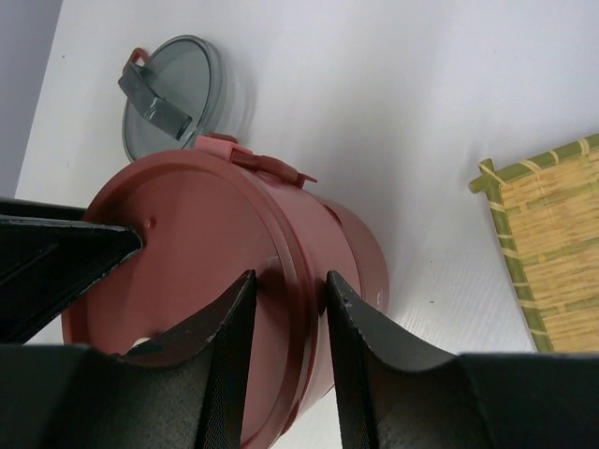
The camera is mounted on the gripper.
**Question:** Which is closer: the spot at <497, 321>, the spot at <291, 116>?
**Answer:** the spot at <497, 321>

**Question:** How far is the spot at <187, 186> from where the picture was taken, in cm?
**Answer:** around 17cm

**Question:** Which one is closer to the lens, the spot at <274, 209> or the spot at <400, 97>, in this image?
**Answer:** the spot at <274, 209>

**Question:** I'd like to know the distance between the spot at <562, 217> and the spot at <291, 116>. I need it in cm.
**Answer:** around 22cm

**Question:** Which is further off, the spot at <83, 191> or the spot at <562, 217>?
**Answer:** the spot at <83, 191>

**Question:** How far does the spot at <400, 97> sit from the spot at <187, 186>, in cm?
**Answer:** around 20cm

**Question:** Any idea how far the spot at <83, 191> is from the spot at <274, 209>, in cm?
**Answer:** around 40cm

